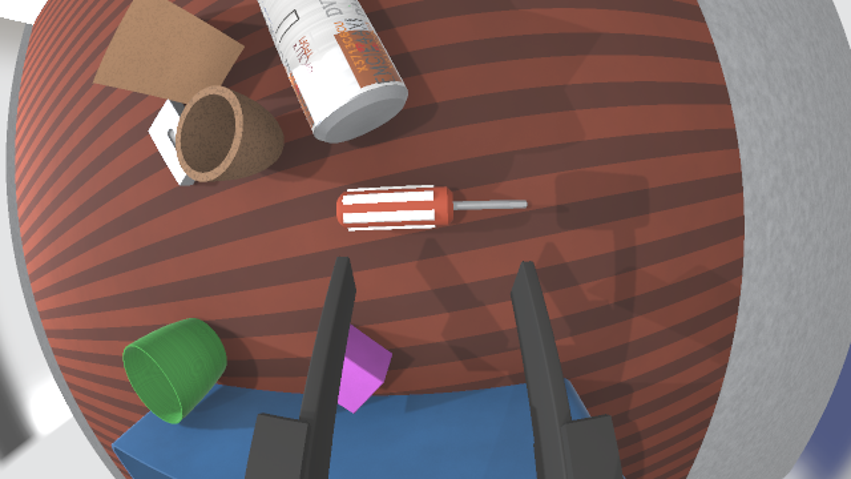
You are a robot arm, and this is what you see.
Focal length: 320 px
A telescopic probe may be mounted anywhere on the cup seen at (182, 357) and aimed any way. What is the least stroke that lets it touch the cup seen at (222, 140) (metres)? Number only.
0.124
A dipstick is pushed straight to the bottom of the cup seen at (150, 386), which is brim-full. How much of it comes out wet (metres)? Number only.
0.066
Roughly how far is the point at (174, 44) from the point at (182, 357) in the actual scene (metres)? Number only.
0.202
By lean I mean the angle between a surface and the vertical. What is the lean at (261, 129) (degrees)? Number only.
3
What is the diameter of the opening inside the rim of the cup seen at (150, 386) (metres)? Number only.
0.064
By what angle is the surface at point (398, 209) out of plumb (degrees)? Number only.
82
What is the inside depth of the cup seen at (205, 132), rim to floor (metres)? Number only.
0.056
